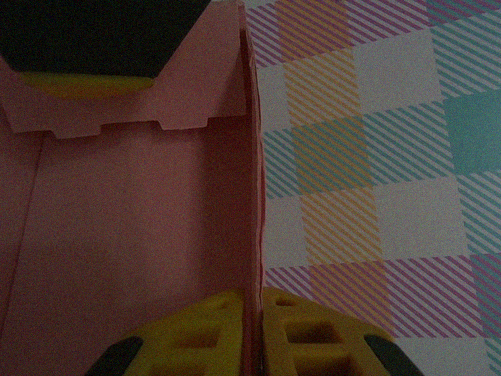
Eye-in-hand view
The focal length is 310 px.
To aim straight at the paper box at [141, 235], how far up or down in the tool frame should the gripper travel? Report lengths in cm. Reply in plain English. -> About 0.4 centimetres up.
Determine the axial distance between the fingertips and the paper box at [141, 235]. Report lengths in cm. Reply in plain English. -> Roughly 3.0 centimetres.
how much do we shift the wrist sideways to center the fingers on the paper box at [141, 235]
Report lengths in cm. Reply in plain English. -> It's 4.2 centimetres to the left.
